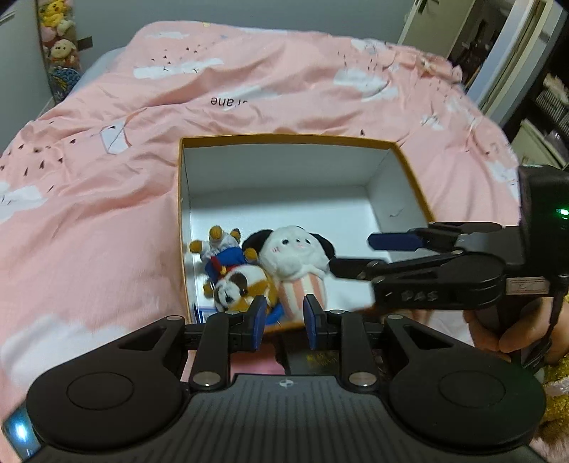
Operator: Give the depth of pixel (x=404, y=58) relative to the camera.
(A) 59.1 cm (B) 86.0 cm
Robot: B
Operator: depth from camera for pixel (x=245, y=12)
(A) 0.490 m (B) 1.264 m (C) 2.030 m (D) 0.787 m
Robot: B
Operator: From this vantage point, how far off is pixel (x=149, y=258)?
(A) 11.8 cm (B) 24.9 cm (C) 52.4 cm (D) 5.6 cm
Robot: B
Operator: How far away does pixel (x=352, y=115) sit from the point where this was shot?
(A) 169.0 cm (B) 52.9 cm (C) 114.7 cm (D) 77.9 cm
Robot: B
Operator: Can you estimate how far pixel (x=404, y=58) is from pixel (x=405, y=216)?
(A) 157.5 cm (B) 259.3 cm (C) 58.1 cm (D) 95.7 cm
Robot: D
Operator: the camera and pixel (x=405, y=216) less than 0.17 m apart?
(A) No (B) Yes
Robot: A
